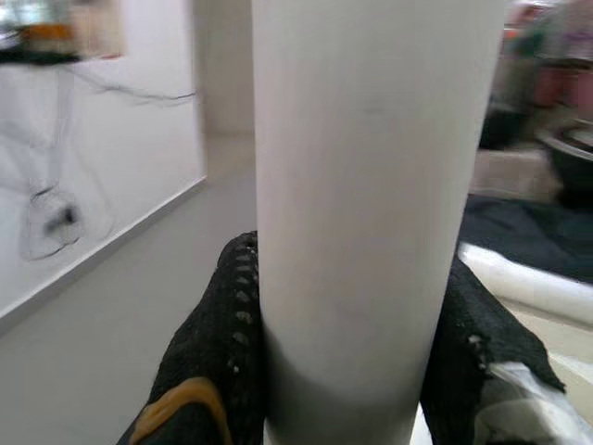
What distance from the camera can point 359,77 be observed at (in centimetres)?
4.9

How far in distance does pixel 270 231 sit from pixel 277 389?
0.030 m

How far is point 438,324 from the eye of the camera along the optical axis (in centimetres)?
6.7

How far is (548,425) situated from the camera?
5.6 cm

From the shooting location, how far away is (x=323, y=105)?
0.051 m

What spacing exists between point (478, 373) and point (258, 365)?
3.6 cm

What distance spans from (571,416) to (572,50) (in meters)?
1.149

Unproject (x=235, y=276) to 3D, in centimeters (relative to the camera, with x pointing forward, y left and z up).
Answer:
(7.2, 1.2, -1.1)

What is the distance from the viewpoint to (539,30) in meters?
0.897

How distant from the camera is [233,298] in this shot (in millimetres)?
68

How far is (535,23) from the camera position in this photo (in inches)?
35.01

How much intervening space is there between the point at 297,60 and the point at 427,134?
0.021 m

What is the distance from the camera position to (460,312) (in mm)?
64

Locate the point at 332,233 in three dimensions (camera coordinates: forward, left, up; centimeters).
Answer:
(5.4, -0.5, -0.2)

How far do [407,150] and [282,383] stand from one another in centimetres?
4.5

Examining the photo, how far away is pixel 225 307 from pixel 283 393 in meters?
0.019

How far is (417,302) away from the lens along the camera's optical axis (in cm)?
5.8

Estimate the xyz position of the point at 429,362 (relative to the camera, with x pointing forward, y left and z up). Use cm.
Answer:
(6.9, -2.4, -2.6)
